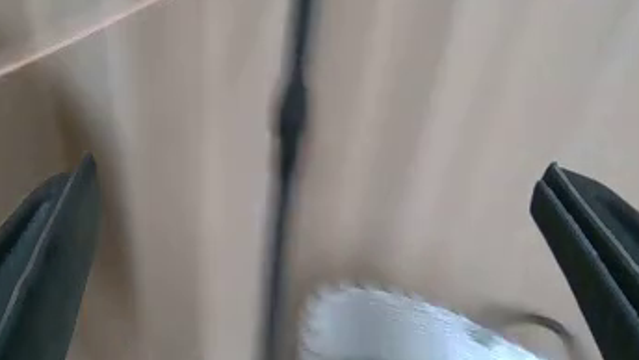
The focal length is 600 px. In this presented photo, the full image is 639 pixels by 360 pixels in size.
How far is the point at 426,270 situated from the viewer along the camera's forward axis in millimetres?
870

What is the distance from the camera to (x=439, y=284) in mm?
872

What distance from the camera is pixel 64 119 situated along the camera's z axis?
2.324ft

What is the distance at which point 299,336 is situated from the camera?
0.955 m

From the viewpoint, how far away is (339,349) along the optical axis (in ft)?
3.026

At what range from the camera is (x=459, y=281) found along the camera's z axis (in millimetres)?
871

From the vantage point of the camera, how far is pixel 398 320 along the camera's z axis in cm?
88.2

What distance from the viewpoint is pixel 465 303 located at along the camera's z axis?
87.8 cm
